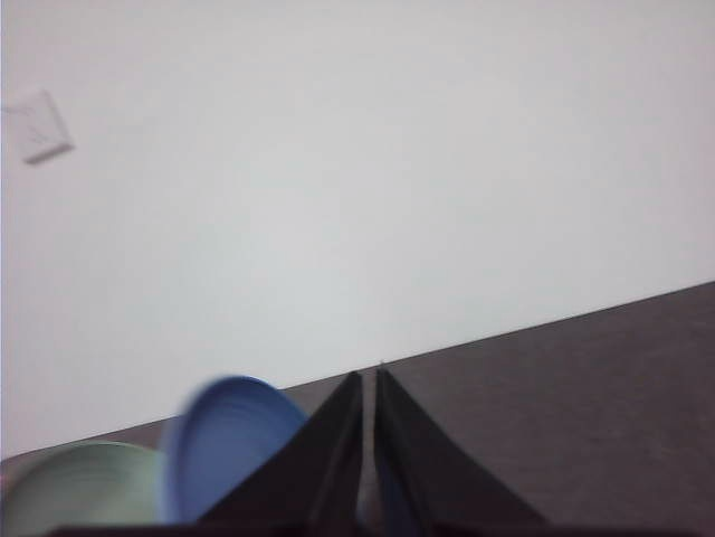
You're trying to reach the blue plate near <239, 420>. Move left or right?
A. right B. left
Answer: B.
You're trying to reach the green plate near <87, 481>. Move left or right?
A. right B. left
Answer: B.
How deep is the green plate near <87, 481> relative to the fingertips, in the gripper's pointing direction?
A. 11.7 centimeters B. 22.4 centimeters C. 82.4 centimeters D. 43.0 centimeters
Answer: B.
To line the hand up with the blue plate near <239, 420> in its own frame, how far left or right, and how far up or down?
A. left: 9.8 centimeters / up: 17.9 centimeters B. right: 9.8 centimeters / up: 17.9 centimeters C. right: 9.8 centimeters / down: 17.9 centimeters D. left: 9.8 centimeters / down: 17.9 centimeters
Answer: D.
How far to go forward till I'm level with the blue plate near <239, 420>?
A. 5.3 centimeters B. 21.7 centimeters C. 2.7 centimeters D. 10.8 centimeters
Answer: B.
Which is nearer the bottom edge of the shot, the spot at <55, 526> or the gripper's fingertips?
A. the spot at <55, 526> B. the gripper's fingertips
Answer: A.
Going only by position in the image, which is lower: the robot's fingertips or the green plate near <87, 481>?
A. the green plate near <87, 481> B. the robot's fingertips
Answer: A.
